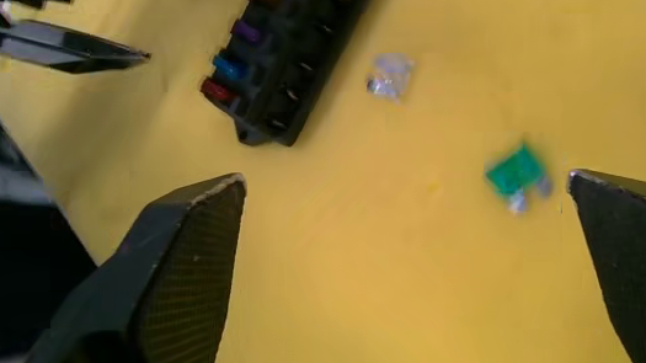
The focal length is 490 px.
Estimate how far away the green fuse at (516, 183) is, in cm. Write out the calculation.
Actual size ≈ 1.7 cm
Edge pixels: (501, 195), (541, 165)
Size in the image = √((541 - 501)² + (195 - 165)²) = 50 px
Distance = focal length · actual size / size in the image = 490 · 1.7 / 50 = 16.7 cm
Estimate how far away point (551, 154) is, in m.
0.158
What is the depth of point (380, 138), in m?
0.199
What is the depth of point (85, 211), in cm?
31.4
